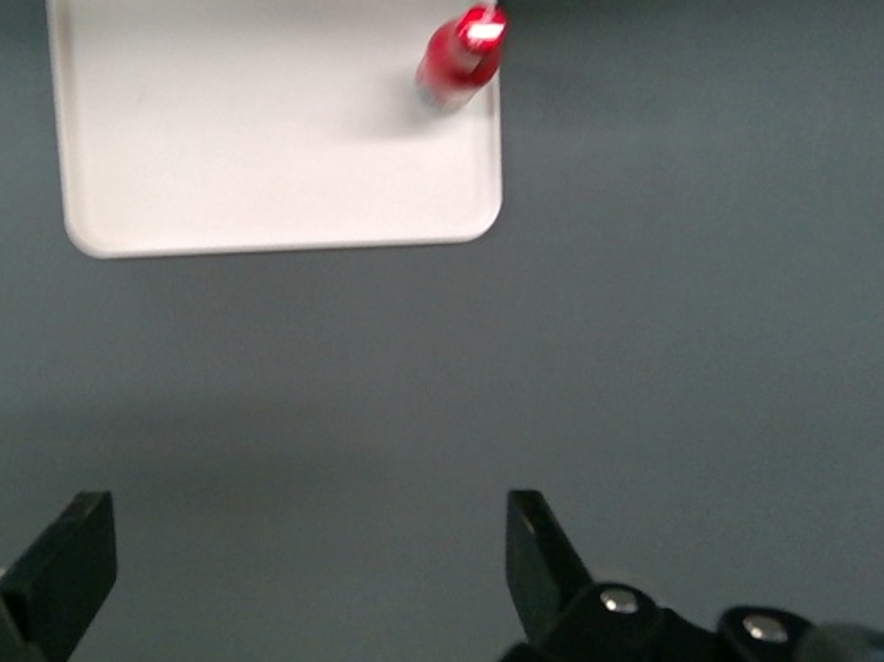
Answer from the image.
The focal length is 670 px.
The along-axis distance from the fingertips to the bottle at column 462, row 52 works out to 32.7 centimetres.
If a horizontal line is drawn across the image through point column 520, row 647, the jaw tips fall above it.
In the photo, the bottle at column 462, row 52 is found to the right of the gripper.
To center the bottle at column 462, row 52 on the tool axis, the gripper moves 8.9 centimetres to the right and 16.5 centimetres up.
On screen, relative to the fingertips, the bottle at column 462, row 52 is higher.
